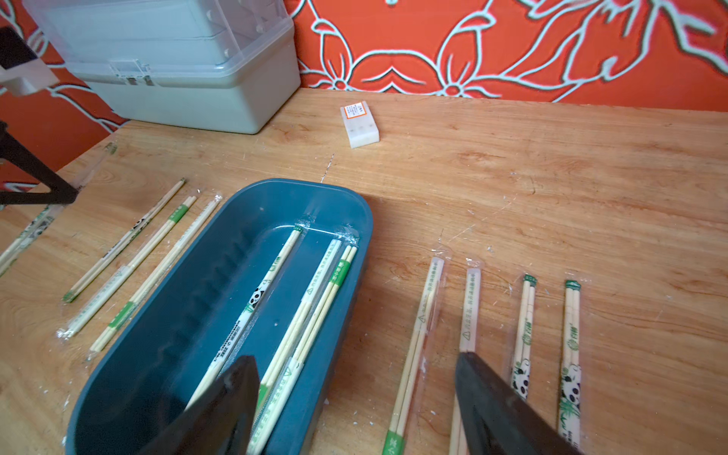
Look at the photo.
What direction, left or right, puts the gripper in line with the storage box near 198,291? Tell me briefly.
It's left for the storage box near 198,291.
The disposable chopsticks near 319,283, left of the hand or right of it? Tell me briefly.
Confirmed: left.
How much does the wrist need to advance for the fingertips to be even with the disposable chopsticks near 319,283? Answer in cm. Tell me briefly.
Close to 14.8 cm.
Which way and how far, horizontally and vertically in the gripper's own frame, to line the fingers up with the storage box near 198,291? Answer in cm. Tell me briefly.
Move 15.6 cm left and 7.9 cm down.
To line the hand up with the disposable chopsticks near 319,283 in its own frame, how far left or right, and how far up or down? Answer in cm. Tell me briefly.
It's 4.1 cm left and 8.4 cm down.
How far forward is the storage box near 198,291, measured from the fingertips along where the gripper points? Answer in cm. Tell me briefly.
About 13.1 cm along the axis.
